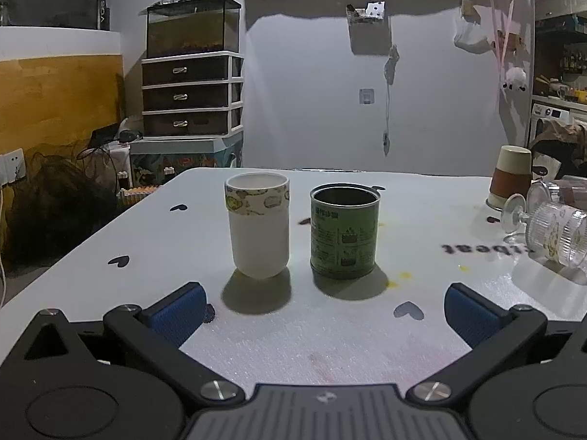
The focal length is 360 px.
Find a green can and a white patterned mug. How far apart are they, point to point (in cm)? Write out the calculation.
Green can: pixel (343, 210), depth ≈ 35.1 cm
White patterned mug: pixel (257, 196), depth ≈ 32.9 cm
Gap in the image plane ≈ 8.1 cm
Depth gap = 35.1 − 32.9 = 2.2 cm
Straight-line distance = √(gap in the image plane² + depth gap²) = √(8.1² + 2.2²) = 8.4 cm
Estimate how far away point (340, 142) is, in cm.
136.2
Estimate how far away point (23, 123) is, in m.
0.787
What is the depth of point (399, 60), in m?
1.241
